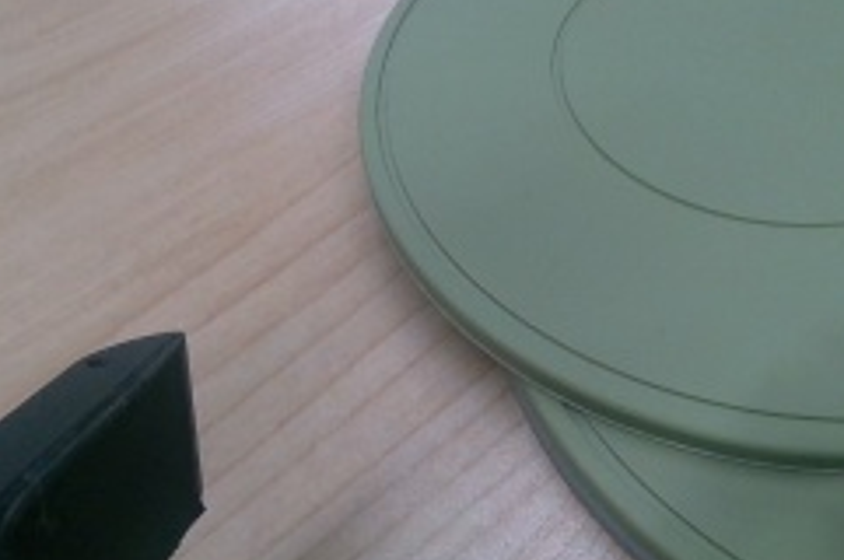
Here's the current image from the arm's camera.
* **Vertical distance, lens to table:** 0.12m.
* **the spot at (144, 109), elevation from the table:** 0.00m.
